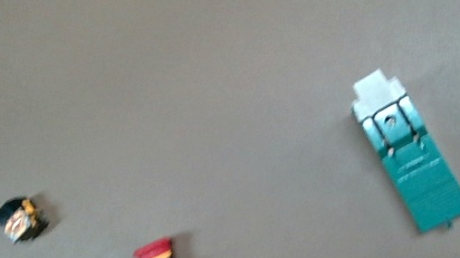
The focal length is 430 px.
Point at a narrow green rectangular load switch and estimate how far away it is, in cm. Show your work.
Position in the image: (387, 115)
Endpoints: (366, 77), (449, 225)
Apparent size = √((449 − 366)² + (225 − 77)²) = 170 px
Actual size ≈ 13.4 cm
Depth = focal length × actual size ÷ apparent size = 430 × 13.4 ÷ 170 = 33.9 cm
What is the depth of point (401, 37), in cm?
37.7
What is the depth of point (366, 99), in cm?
32.8
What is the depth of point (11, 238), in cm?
51.0
